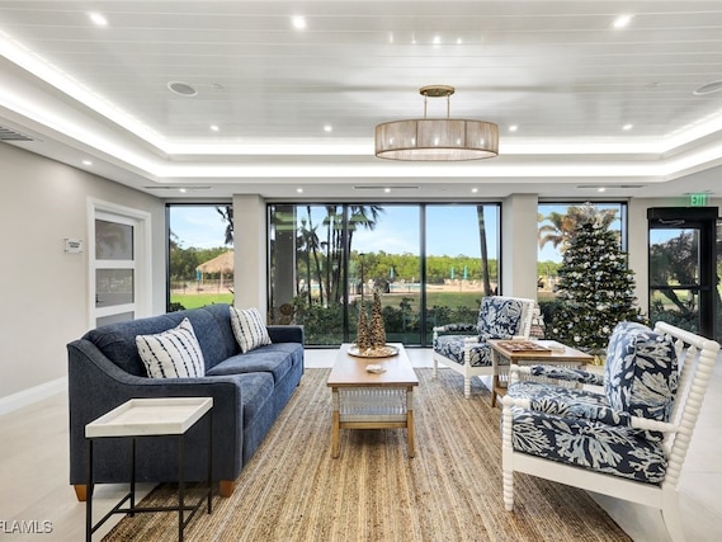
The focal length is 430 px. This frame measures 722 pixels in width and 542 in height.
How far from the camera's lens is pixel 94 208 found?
5405 millimetres

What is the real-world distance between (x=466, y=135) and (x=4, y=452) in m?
4.15

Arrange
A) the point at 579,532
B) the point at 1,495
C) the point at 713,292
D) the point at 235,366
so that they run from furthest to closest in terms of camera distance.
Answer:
1. the point at 713,292
2. the point at 235,366
3. the point at 1,495
4. the point at 579,532

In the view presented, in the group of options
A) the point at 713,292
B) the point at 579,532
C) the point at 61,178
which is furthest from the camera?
the point at 713,292

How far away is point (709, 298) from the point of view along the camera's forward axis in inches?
272

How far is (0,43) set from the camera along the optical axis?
9.50 ft

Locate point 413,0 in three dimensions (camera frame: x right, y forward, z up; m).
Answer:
(0.30, 2.45, 1.55)

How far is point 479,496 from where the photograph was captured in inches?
99.1

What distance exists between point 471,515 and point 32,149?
5.00 meters

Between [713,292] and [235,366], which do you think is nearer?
[235,366]

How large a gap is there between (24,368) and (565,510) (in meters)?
4.91

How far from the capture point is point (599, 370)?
5.76 m

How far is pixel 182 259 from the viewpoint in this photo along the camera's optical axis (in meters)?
7.36

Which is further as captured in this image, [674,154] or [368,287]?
[368,287]

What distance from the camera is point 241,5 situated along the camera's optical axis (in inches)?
98.1

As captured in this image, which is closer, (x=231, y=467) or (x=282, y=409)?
(x=231, y=467)

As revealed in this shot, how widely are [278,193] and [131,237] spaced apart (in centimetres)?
230

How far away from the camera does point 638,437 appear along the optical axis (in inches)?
84.3

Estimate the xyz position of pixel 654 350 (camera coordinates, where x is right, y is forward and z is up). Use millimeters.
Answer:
(1477, 2121, -402)

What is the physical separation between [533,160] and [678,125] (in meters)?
1.51

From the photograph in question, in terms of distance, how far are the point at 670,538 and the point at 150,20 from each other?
405cm

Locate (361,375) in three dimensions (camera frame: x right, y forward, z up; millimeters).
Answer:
(2, 3284, -798)

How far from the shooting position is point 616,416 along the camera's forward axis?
2.13m
